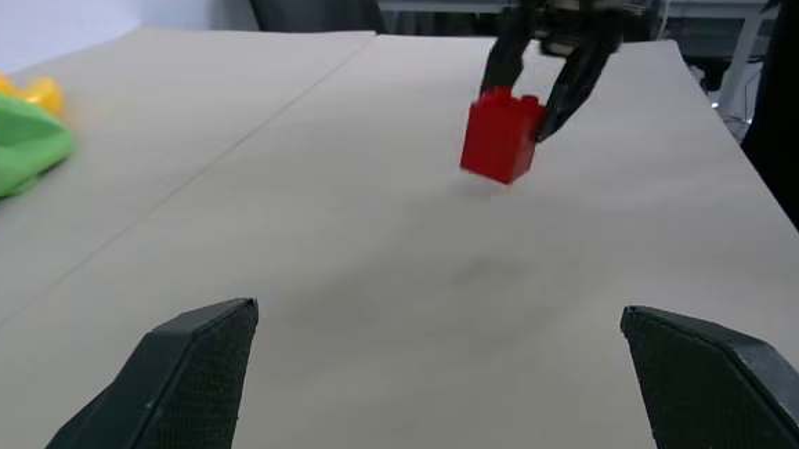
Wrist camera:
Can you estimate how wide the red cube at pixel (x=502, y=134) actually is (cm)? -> 4.1 cm
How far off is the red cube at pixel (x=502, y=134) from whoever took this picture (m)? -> 0.312 m
